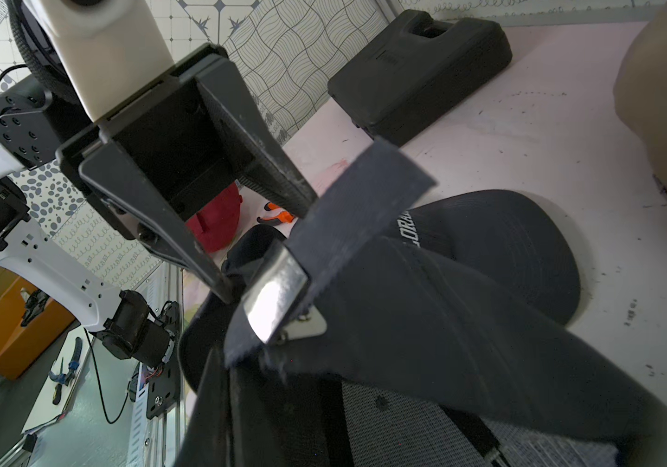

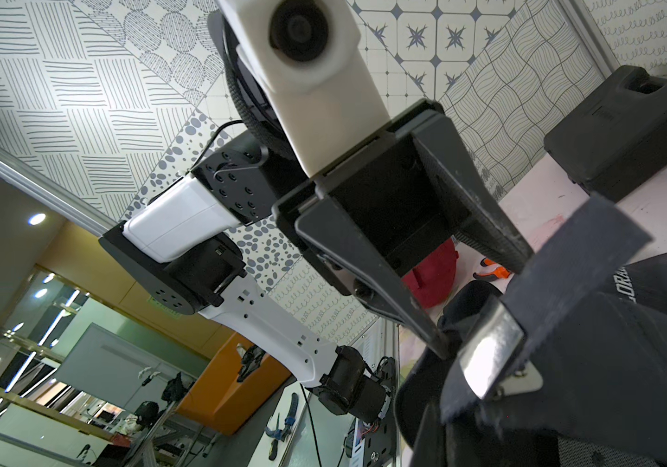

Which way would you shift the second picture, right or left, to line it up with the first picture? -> left
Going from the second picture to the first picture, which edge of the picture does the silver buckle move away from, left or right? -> right
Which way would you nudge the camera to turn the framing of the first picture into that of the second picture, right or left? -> left
